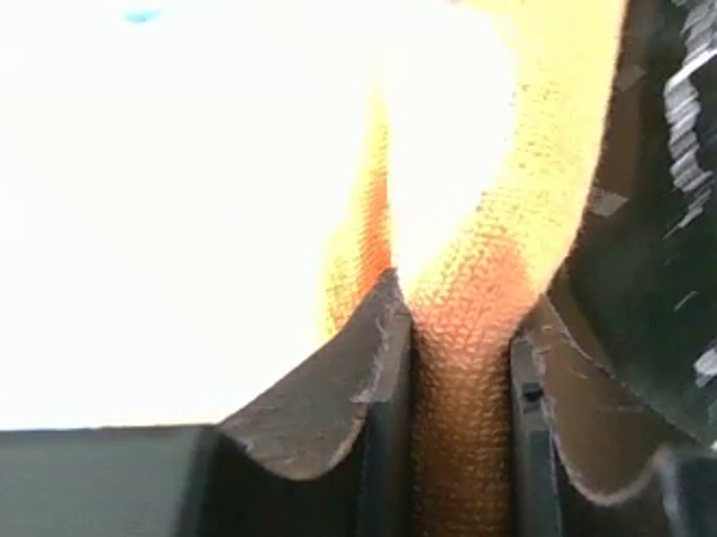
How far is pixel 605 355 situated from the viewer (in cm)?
16.9

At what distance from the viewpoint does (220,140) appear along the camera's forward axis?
0.155 meters

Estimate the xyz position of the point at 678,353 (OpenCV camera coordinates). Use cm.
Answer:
(6.3, 1.7, 16.3)

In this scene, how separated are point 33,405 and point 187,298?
46 mm

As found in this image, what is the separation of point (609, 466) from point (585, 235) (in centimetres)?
10.1

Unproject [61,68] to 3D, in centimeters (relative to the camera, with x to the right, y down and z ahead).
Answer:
(-5.7, -3.9, 17.1)

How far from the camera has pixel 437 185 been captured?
0.376 feet

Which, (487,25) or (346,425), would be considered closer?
(346,425)

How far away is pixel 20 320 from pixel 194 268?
46mm

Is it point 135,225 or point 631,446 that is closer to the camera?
point 631,446

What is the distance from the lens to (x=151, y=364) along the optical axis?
6.67 inches

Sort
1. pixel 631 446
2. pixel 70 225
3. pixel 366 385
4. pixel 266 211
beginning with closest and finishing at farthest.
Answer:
pixel 631 446 < pixel 366 385 < pixel 266 211 < pixel 70 225

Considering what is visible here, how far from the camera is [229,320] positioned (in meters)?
0.159

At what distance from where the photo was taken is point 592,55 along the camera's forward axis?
0.388 feet

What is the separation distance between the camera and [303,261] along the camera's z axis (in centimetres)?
14.8

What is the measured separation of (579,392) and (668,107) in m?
0.085

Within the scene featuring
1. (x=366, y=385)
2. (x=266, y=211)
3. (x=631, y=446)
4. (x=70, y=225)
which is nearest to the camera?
(x=631, y=446)

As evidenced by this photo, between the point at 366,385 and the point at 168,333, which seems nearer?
the point at 366,385

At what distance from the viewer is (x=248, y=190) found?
15.3cm

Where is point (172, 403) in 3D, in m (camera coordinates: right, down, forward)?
(-0.034, 0.025, 0.168)

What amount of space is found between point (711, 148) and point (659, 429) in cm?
9.0

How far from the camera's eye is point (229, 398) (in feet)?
0.531

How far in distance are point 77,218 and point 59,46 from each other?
0.034 metres
